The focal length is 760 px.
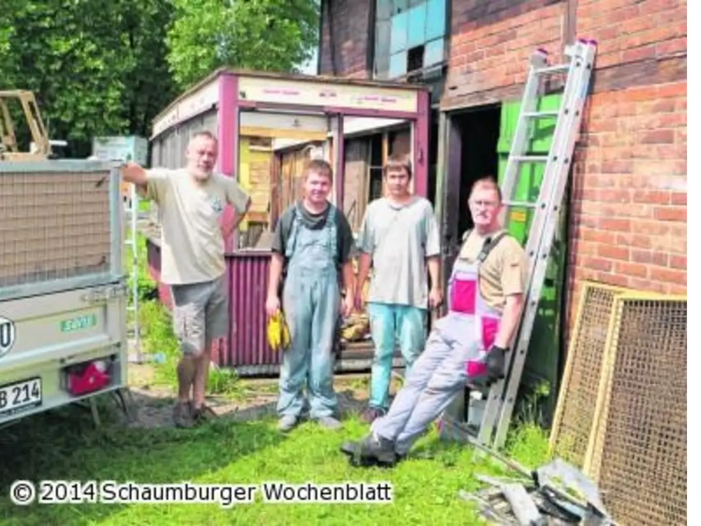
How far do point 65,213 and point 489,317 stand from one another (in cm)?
248

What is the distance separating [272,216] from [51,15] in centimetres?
249

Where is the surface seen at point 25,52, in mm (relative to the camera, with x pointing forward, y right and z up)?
(5543, -2380, 1540)

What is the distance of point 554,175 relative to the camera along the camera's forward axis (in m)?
4.81

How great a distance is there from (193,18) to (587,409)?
35.3ft

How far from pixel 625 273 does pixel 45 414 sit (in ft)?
12.9

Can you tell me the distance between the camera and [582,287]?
15.7ft

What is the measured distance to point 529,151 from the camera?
5.39 metres

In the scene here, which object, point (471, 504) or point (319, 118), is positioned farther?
point (319, 118)

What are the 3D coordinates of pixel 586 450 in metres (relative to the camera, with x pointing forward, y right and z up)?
(4.23, 1.30, -1.04)

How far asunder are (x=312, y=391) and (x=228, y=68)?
2.71 meters

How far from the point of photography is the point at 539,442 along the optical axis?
480 centimetres

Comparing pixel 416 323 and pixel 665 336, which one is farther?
pixel 416 323

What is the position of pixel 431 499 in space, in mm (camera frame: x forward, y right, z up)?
(4142, 439, -1285)

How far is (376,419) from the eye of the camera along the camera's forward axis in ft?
16.3

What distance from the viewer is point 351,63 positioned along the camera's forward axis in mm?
9111

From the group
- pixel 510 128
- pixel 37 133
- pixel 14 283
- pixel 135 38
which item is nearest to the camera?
pixel 14 283

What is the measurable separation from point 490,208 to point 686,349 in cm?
133

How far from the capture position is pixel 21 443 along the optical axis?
4.74m

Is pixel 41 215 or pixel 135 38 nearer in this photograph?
pixel 41 215

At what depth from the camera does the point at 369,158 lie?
8294 mm

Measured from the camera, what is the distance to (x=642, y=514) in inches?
151

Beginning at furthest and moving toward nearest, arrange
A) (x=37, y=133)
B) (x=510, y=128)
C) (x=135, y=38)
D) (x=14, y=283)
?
(x=135, y=38) > (x=510, y=128) > (x=37, y=133) > (x=14, y=283)
